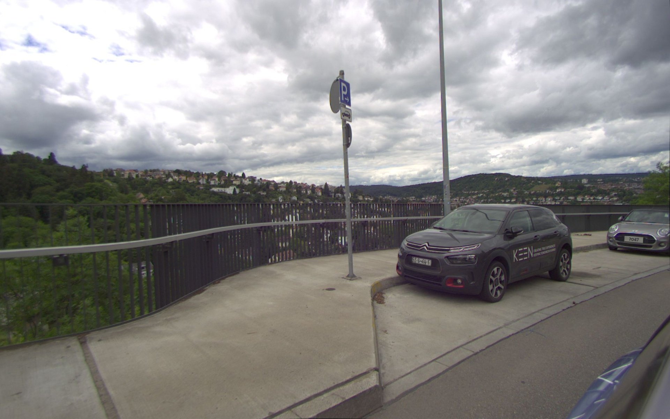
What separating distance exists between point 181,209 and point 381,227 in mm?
6272

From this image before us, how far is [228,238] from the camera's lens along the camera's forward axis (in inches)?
251

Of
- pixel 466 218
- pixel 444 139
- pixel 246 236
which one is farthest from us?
pixel 444 139

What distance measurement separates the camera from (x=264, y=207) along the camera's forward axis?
293 inches

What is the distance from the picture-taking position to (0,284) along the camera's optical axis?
26.1 ft

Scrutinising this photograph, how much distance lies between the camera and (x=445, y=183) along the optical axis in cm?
1215

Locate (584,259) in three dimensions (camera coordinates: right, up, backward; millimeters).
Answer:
(6920, -1410, -9447)

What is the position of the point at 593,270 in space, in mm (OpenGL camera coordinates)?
(6077, -1439, -8020)

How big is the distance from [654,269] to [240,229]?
9540mm

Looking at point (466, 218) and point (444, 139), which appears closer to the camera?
point (466, 218)

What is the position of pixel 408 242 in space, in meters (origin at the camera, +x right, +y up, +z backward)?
(1.41, -0.64, -6.24)

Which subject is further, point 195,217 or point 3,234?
point 195,217

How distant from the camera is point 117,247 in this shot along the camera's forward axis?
3.67m

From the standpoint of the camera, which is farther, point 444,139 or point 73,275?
point 444,139

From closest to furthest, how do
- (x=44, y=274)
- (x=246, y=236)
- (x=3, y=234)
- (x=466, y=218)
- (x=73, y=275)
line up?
(x=3, y=234) < (x=246, y=236) < (x=466, y=218) < (x=73, y=275) < (x=44, y=274)

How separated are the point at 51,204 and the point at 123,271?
689 cm

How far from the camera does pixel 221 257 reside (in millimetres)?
6172

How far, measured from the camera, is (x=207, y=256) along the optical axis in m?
5.72

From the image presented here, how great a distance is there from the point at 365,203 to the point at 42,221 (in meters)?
7.36

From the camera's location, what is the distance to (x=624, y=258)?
379 inches

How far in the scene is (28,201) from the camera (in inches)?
131

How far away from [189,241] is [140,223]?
3.48 feet

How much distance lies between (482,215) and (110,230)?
6.57m
